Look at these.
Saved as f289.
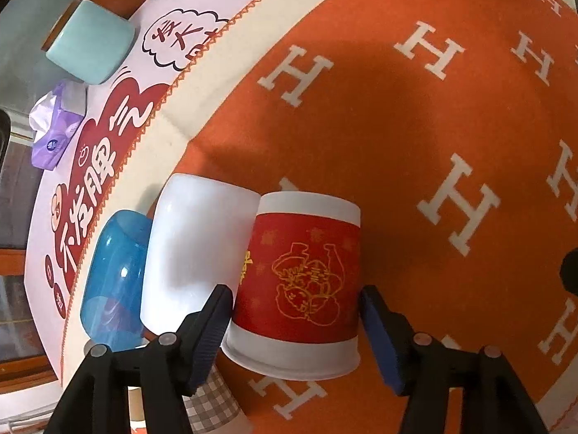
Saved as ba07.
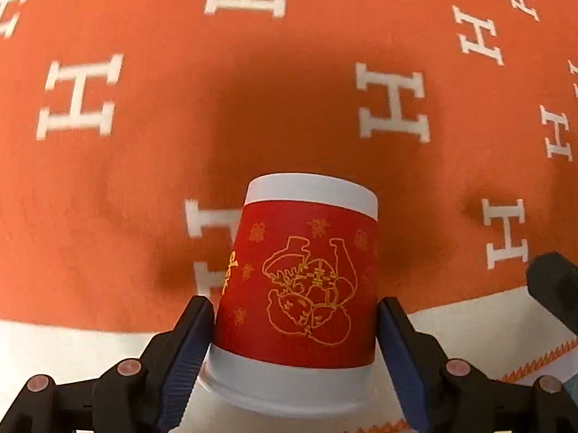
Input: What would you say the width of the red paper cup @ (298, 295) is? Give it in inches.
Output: 2
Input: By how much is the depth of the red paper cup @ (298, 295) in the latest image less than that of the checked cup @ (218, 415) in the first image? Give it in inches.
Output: 1
